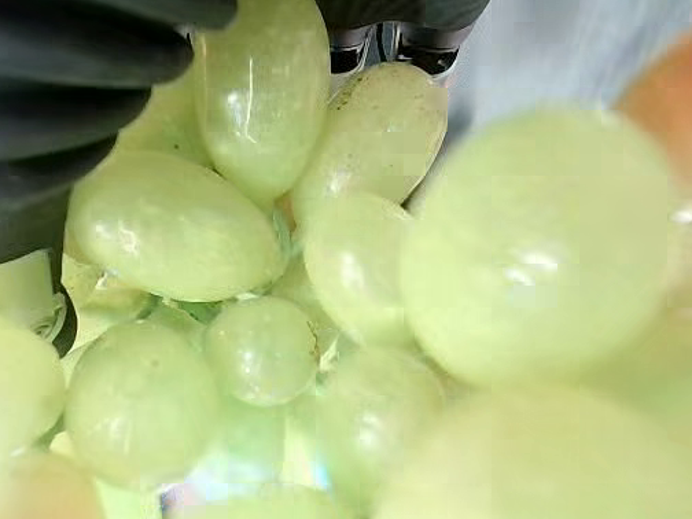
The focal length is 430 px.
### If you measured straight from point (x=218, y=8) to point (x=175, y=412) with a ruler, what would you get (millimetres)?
Straight-line distance, point (x=218, y=8) to point (x=175, y=412): 56 millimetres.

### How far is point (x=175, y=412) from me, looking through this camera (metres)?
Point (x=175, y=412) sits 0.065 metres from the camera.

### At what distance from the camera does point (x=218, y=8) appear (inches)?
The distance between the lens and point (x=218, y=8) is 1.8 inches.

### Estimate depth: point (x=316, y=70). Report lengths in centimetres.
Looking through the camera, point (x=316, y=70) is about 7.0 centimetres away.

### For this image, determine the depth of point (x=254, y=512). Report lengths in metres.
The distance between the lens and point (x=254, y=512) is 0.052 metres.

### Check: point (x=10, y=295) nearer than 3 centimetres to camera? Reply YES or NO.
NO

